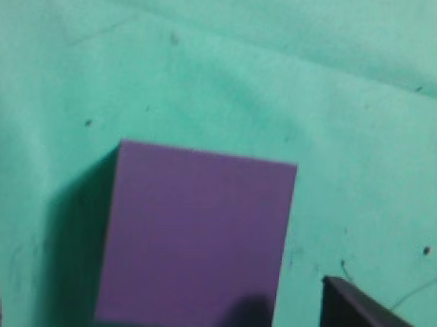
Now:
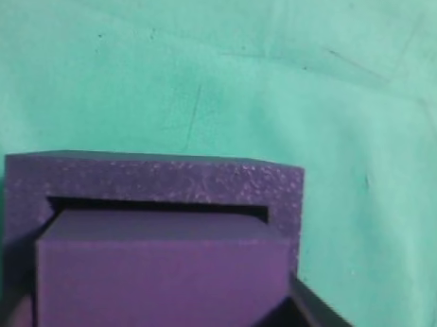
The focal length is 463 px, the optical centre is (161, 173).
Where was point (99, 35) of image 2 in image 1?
out of view
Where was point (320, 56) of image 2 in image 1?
out of view
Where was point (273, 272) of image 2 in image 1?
moved
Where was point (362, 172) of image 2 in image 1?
out of view
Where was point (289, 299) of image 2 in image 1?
on the gripper
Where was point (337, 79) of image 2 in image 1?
out of view
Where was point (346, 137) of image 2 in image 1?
out of view
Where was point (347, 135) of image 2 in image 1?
out of view
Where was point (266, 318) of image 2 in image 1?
moved
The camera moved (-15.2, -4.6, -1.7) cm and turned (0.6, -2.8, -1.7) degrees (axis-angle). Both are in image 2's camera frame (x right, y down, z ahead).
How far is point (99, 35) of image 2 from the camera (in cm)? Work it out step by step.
Same point in image 1: out of view, so can't triangulate
Depth ≈ 20.5 cm
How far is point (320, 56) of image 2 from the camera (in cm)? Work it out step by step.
Same point in image 1: out of view, so can't triangulate
Depth ≈ 20.6 cm
